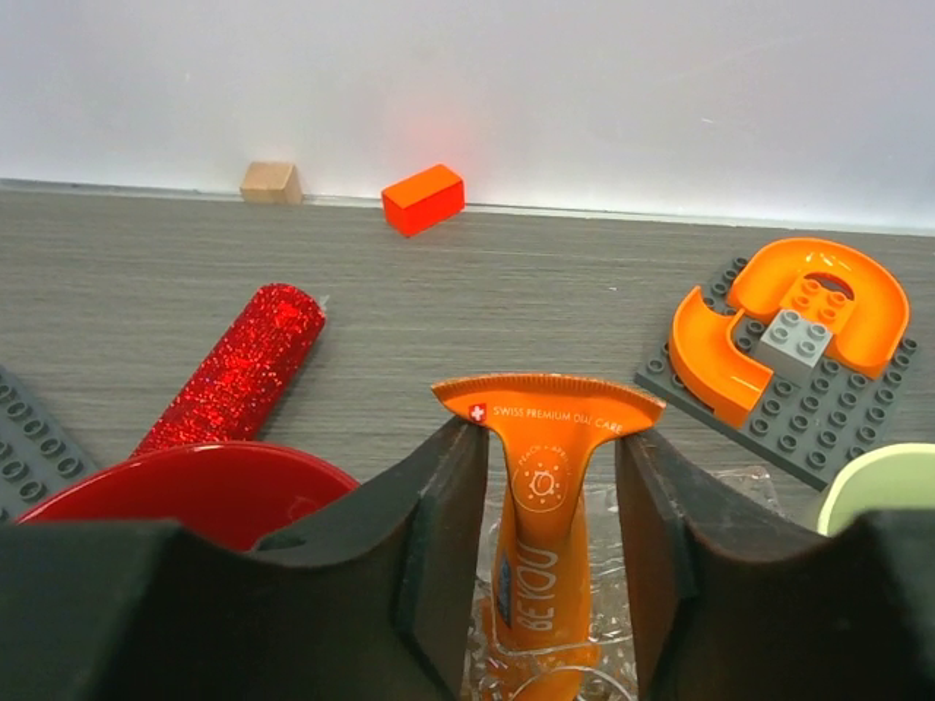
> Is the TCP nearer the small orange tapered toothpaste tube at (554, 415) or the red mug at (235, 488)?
The small orange tapered toothpaste tube
